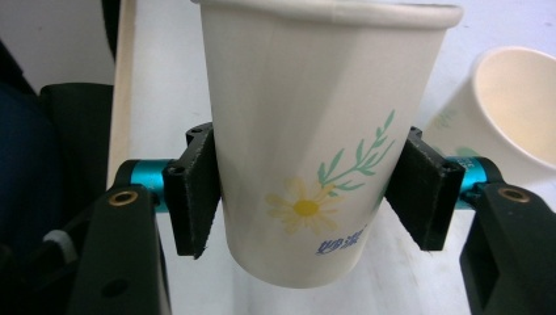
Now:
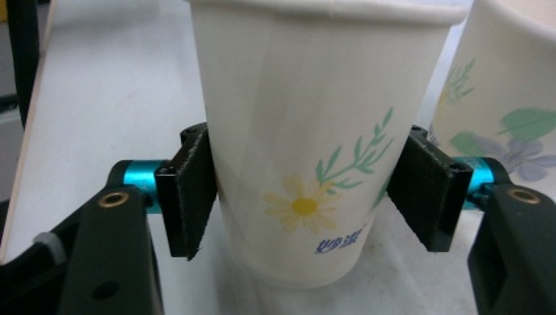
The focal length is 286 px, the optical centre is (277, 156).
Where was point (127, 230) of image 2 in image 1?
on the gripper
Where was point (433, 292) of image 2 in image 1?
[383, 230]
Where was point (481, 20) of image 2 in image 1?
[467, 91]
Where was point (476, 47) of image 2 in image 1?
[460, 104]
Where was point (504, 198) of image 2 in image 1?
on the gripper
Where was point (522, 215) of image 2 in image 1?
on the gripper
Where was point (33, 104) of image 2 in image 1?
[133, 22]
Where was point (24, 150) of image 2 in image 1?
[130, 62]
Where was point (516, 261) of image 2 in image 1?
on the gripper
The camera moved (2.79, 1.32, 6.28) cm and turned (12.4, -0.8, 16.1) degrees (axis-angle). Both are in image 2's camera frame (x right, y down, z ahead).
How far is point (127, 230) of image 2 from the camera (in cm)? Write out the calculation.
Match in image 1: it moves with the camera, so can't triangulate
Depth by eye ≈ 5.8 cm
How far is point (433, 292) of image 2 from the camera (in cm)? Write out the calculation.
Match in image 1: (383, 230)
Lens distortion: small
Corrected for the turn = (383, 230) rotated by (-12.4, 0.8, -16.1) degrees = (422, 264)
Parallax in y = 264 - 292 = -28 px
Pixels from centre = 264 - 156 = 108 px
Depth = (focal length · move down - pixels from centre · move ahead) / parallax = (286 · 1.32 - 108 · 6.28) / (-28) = (377.52 - 678.24) / (-28) = -300.72 / (-28) = 10.7 cm
